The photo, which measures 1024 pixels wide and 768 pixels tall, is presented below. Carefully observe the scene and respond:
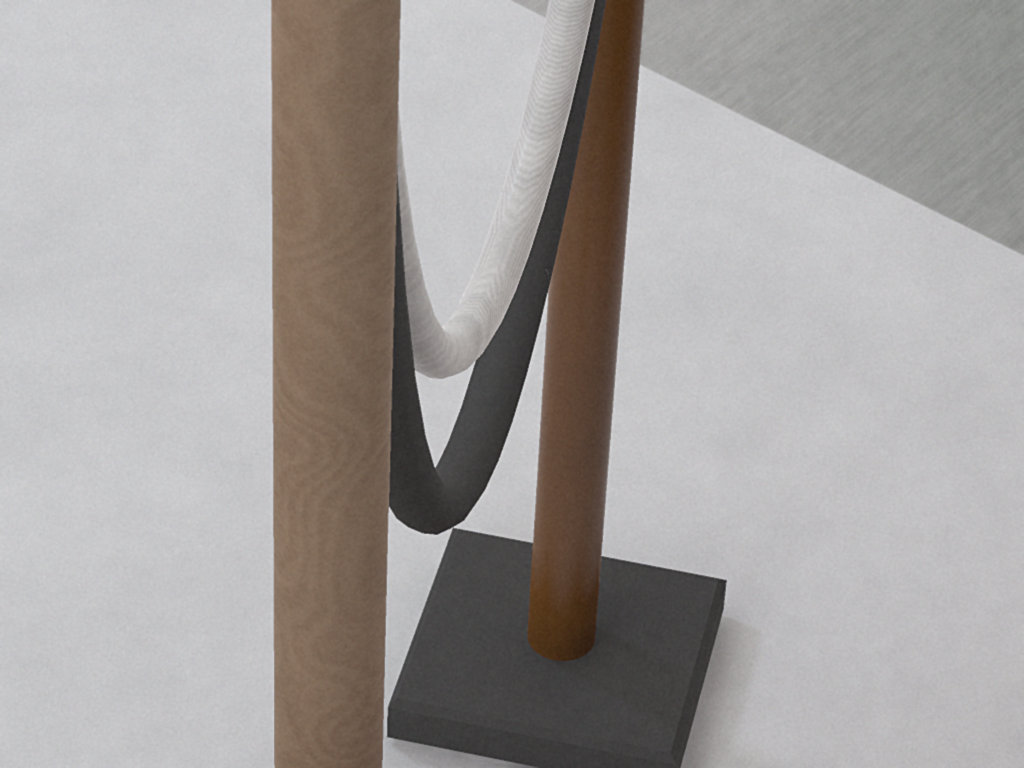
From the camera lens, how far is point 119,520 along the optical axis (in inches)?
39.03

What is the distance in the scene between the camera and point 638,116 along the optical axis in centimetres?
114.0

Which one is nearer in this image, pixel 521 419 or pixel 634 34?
pixel 634 34

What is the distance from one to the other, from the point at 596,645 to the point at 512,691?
0.03m

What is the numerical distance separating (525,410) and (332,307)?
0.47 metres

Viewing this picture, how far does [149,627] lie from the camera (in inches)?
37.83

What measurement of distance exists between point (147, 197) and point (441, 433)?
0.14 meters

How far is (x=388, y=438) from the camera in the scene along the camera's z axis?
1.935ft

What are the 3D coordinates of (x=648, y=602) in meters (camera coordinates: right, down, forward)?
(0.036, 0.058, 0.954)

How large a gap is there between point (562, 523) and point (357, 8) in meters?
0.39

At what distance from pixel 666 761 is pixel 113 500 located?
18.2cm

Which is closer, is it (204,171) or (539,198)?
(539,198)

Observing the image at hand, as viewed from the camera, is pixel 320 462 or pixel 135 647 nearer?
pixel 320 462

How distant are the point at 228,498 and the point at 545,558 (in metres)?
0.12

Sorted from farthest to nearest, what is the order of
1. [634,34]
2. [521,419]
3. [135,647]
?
[521,419], [135,647], [634,34]

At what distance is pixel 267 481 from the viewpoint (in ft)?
3.30

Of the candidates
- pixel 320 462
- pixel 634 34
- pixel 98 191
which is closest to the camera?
pixel 320 462

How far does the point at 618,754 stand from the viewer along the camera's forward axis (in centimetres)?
91.6

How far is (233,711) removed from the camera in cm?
93.9

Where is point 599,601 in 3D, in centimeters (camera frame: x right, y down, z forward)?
(2.3, 5.7, 95.4)

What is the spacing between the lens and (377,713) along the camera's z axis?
0.63 meters

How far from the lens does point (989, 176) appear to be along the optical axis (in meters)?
2.36

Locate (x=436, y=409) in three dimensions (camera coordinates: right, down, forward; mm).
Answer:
(-21, 7, 1031)
